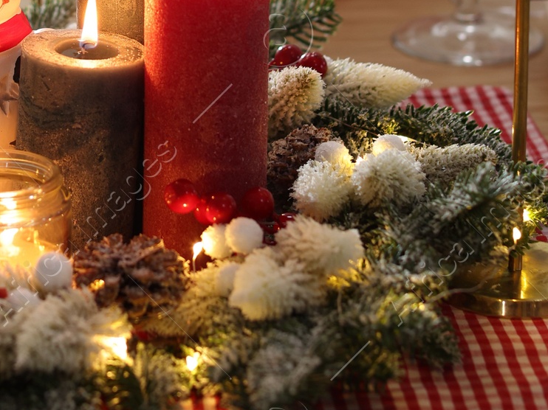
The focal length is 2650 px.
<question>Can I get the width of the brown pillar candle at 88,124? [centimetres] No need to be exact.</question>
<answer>Maybe 5cm.</answer>
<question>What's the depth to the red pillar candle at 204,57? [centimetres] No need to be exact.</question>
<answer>I'd say 98cm.</answer>
